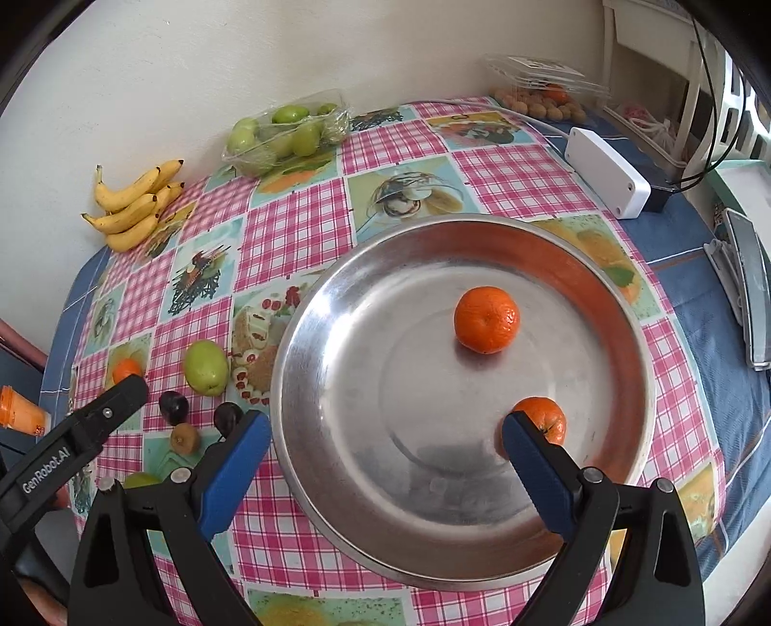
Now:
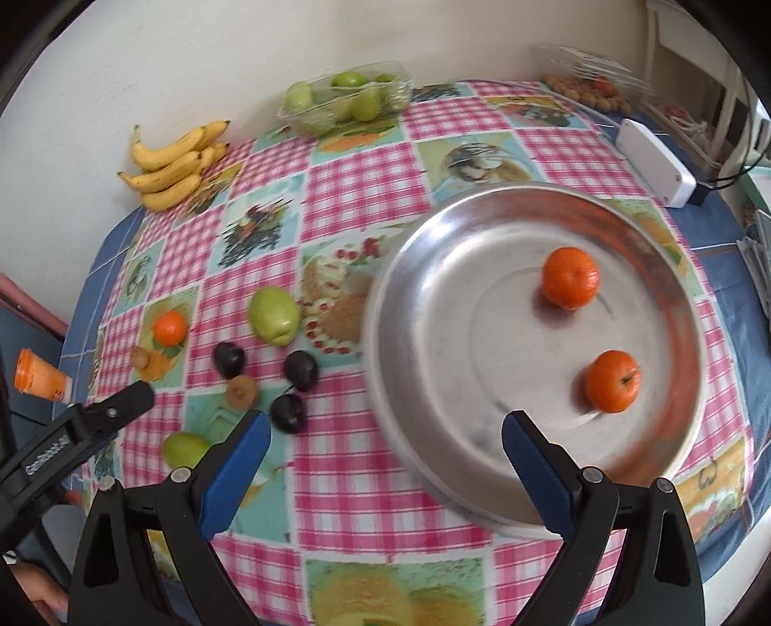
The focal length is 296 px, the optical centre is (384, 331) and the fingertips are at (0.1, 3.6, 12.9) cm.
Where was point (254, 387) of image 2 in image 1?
[194, 434]
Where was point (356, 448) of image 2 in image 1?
[280, 493]
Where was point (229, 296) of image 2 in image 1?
[175, 345]
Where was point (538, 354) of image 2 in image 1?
[453, 402]
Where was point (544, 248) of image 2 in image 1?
[465, 286]
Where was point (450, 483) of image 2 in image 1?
[350, 534]
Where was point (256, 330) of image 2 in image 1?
[190, 382]
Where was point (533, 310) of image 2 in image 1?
[451, 354]
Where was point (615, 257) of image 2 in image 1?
[548, 287]
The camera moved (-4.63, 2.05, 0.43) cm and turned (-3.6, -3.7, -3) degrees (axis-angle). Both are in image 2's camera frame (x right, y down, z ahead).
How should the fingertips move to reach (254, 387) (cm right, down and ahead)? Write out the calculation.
Match in image 1: (194, 434)
Lens distortion: too large to triangulate
Estimated depth ≈ 19.1 cm
Right of the camera ≈ -9.1 cm
Down from the camera ≈ 4.0 cm
Offset = (right, down, depth) − fingertips = (-9.1, 4.0, 19.1) − (0.1, 3.6, 12.9) = (-9.2, 0.4, 6.2) cm
Is that point where the fingertips would close? no
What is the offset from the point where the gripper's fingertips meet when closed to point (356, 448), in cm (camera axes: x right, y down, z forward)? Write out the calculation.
Match in image 1: (280, 493)
Lens distortion: too large to triangulate
Estimated depth ≈ 17.2 cm
Right of the camera ≈ -1.7 cm
Down from the camera ≈ 7.2 cm
Offset = (right, down, depth) − fingertips = (-1.7, 7.2, 17.2) − (0.1, 3.6, 12.9) = (-1.8, 3.6, 4.3) cm
Is that point where the fingertips would close? no
